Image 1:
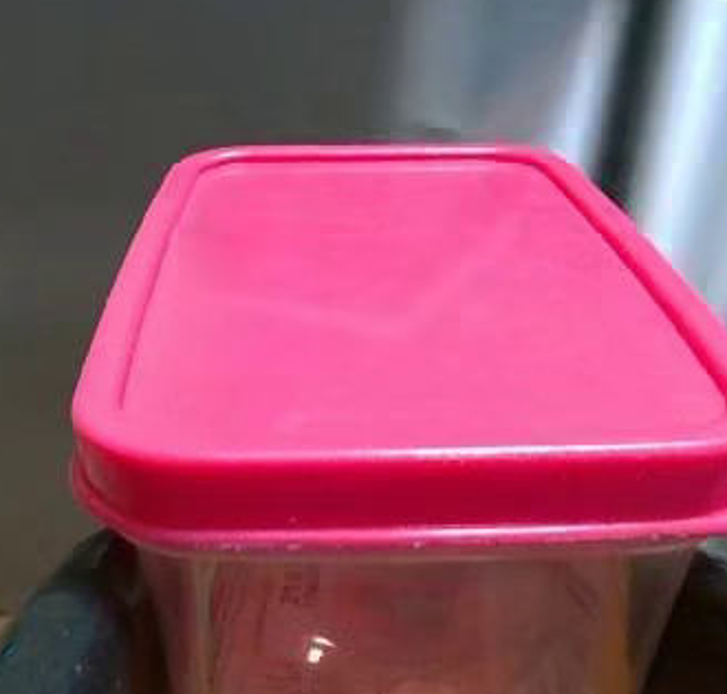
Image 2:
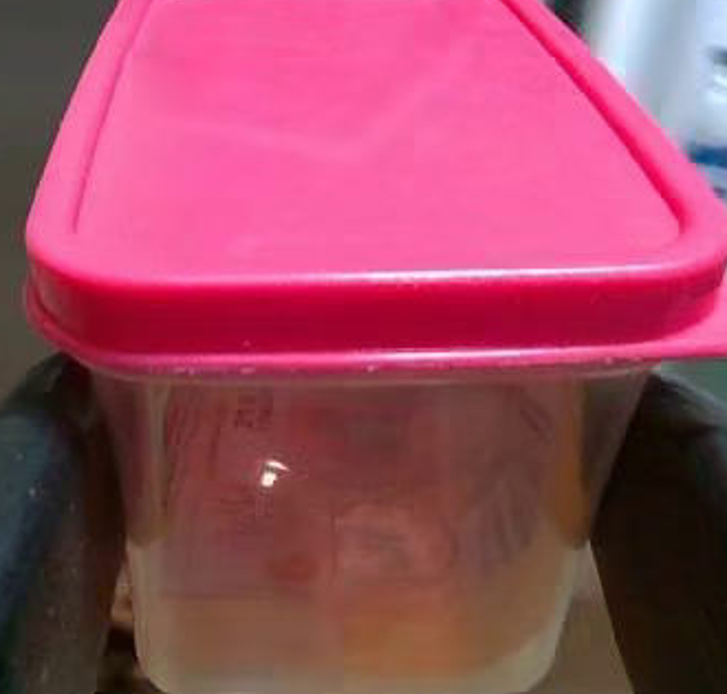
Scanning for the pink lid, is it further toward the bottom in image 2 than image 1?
no
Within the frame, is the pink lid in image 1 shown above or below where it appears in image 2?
below
